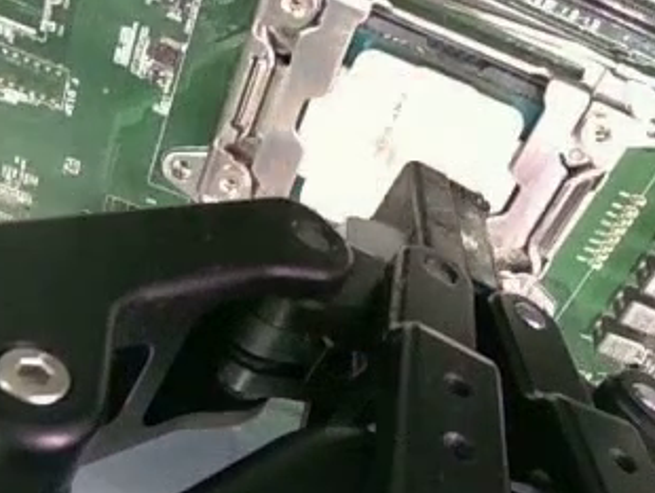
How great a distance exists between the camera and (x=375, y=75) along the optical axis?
177 millimetres

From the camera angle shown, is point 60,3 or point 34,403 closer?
point 34,403

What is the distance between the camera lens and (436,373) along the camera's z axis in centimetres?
9.4

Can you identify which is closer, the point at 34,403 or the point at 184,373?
the point at 34,403

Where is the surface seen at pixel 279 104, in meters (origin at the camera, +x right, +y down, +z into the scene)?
(-0.010, -0.031, 0.185)

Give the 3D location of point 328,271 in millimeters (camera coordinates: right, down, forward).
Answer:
(0, 3, 111)

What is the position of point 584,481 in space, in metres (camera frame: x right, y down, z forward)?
(0.028, 0.025, 0.089)

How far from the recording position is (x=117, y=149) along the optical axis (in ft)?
0.674

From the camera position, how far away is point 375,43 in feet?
0.579

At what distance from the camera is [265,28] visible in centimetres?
17.8

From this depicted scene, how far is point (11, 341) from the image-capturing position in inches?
3.03

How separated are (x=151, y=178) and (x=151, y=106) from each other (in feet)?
0.063

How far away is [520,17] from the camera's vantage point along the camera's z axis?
0.171 m

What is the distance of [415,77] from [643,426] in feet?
0.297

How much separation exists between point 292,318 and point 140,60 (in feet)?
0.338

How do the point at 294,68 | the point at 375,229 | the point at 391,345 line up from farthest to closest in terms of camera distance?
the point at 294,68 > the point at 375,229 > the point at 391,345

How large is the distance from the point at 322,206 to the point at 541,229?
2.04 inches

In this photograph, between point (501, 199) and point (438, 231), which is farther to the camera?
point (501, 199)

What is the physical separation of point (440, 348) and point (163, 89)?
0.119m

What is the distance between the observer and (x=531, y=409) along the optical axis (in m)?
0.106

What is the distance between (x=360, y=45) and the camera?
0.177 meters

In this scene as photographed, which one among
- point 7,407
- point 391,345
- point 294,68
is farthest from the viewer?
point 294,68
